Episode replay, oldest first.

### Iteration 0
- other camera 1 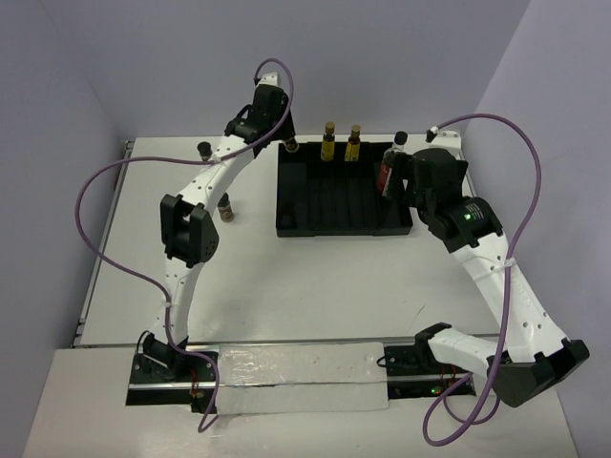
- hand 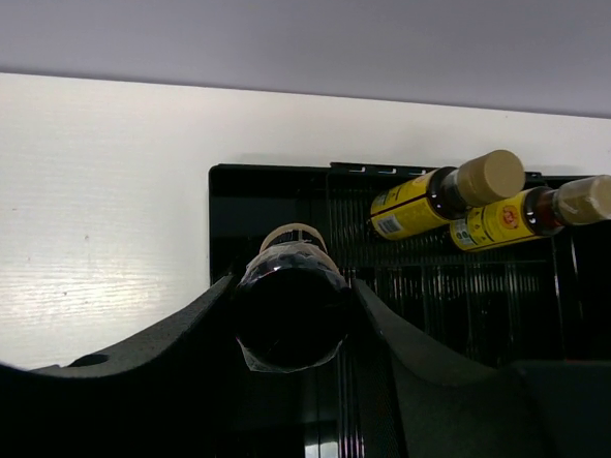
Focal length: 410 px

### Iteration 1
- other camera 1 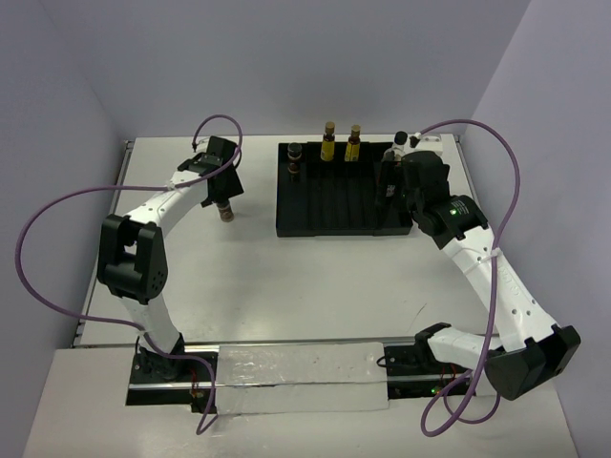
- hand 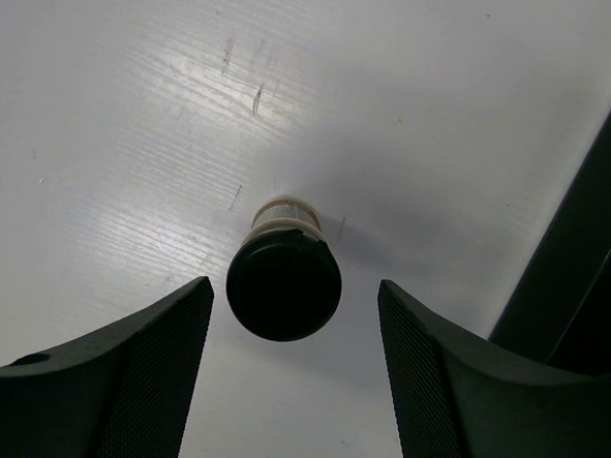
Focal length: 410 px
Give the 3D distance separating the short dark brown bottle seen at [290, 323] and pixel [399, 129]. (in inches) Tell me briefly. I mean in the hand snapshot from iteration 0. Estimated: 12 inches.

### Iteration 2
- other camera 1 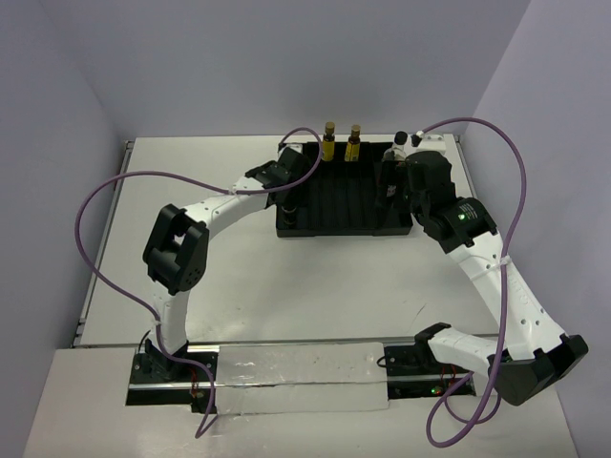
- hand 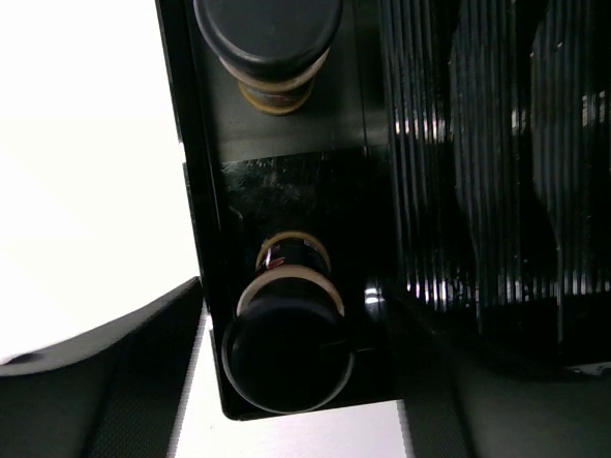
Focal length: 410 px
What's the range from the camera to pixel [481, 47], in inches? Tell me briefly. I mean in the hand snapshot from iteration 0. Roughly 13 inches from the viewpoint.
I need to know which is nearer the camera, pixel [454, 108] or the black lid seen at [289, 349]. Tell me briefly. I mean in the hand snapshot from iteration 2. The black lid seen at [289, 349] is nearer the lens.
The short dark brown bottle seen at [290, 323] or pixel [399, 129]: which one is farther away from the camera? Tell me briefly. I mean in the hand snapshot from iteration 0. Pixel [399, 129], it's more distant.
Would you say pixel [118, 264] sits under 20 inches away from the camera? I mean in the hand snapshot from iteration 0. yes
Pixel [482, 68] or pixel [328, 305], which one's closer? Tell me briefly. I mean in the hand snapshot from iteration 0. It looks like pixel [328, 305] is nearer.
